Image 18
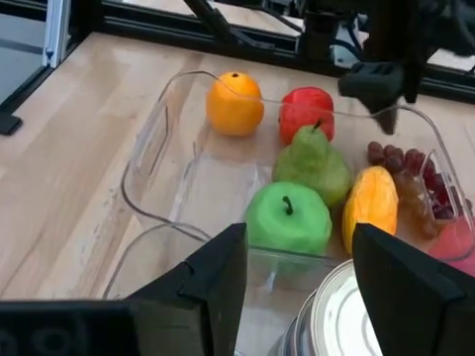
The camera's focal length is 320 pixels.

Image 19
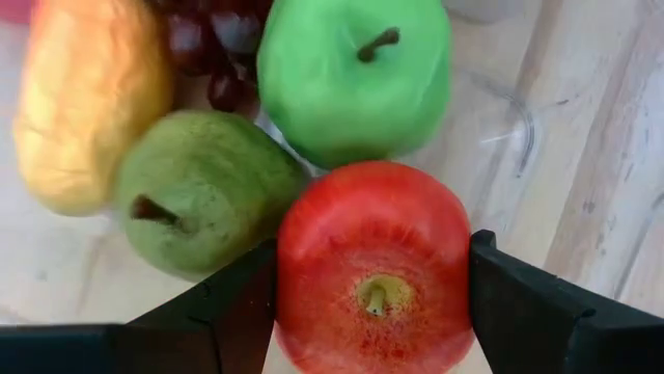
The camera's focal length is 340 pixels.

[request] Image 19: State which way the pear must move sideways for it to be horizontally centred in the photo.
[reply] Right.
